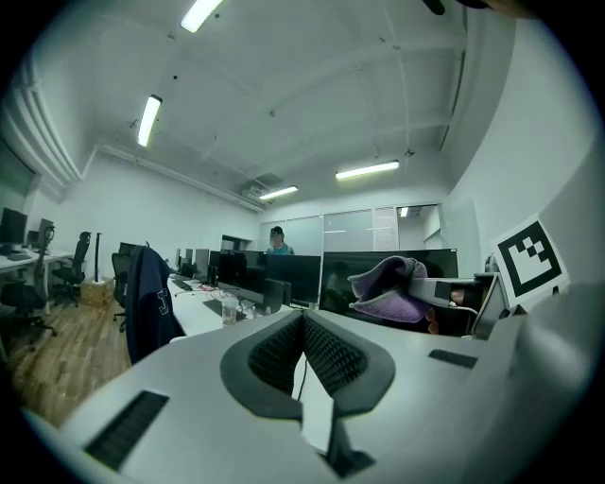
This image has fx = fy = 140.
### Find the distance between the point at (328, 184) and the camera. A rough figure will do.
394 centimetres

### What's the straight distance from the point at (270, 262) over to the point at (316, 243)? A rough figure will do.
259 centimetres

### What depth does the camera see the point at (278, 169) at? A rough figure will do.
383 centimetres

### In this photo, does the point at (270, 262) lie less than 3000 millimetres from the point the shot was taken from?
Yes

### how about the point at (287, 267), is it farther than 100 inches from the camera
No

